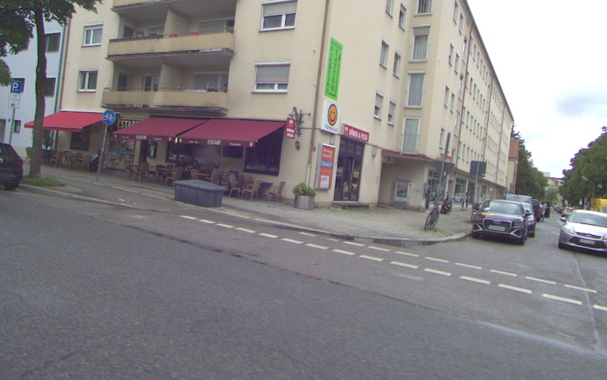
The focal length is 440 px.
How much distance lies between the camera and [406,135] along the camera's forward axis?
87.6 feet

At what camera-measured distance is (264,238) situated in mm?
10307

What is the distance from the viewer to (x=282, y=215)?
14937 mm

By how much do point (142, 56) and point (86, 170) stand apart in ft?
23.9

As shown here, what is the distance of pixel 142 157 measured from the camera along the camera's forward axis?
80.7 feet

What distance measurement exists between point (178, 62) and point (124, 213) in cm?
1370

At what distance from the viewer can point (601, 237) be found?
14.9 metres

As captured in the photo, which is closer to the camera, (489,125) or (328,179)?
(328,179)

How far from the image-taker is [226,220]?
1287 cm

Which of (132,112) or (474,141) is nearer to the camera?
(132,112)

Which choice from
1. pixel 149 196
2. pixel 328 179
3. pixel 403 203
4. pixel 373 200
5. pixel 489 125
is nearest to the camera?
pixel 149 196

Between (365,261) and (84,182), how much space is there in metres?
13.4

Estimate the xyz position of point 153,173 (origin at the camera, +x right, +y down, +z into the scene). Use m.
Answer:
(-7.82, -0.80, 22.81)

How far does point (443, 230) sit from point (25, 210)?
13521 millimetres

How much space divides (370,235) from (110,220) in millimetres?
7134

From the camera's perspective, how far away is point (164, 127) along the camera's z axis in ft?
69.6

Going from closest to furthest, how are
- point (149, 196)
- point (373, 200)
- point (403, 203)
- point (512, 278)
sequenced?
point (512, 278) < point (149, 196) < point (373, 200) < point (403, 203)

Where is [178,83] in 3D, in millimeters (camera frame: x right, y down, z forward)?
(-6866, -5668, 24017)

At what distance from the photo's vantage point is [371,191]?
23.9 meters

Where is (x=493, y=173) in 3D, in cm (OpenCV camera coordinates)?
(2456, -211, 5659)

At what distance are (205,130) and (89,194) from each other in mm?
6356

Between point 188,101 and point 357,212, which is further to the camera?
point 188,101

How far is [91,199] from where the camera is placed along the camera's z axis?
13543mm
